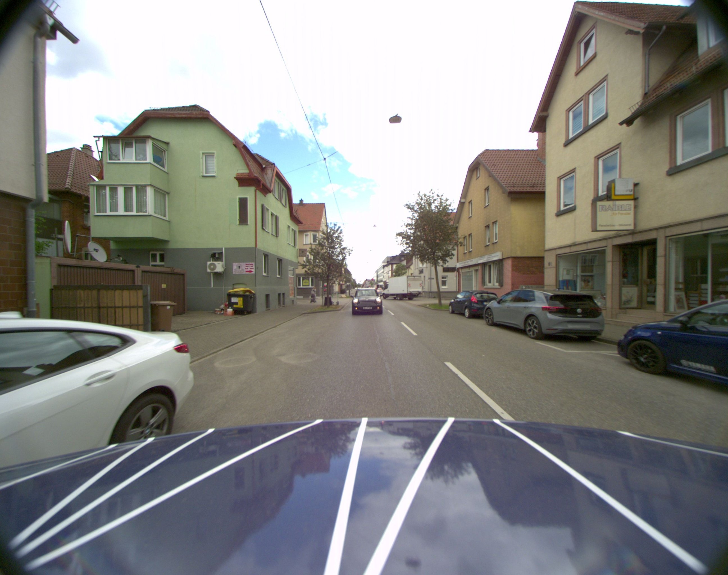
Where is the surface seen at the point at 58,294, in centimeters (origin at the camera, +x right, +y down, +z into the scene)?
(-923, 11, 769)

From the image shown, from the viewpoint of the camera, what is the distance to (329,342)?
8027 mm

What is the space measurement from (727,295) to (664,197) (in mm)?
4524

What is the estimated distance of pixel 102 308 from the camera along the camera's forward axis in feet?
25.4

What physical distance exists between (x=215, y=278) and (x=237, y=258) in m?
1.77

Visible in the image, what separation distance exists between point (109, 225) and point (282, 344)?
45.1 ft

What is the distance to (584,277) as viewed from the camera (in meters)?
12.8

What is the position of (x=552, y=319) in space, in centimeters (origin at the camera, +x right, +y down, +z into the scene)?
(521, 82, 710)

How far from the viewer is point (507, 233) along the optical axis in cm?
1664

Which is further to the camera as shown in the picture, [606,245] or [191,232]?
[191,232]

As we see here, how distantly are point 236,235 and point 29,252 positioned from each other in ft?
34.7

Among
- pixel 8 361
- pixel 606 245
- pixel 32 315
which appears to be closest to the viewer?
pixel 8 361

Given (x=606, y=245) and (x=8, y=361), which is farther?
(x=606, y=245)

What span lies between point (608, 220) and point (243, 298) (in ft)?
52.8

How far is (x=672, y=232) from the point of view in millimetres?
7725

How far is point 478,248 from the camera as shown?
2090 centimetres

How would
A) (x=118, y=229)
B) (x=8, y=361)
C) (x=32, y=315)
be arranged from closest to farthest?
(x=8, y=361) < (x=32, y=315) < (x=118, y=229)

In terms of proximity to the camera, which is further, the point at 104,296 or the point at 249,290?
the point at 249,290

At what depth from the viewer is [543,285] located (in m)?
16.2

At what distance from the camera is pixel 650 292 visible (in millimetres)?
10395

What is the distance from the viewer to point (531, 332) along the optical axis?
7.79 m

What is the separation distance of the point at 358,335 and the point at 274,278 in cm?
1171

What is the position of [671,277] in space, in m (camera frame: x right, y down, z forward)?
(9.31, -0.40, 7.77)
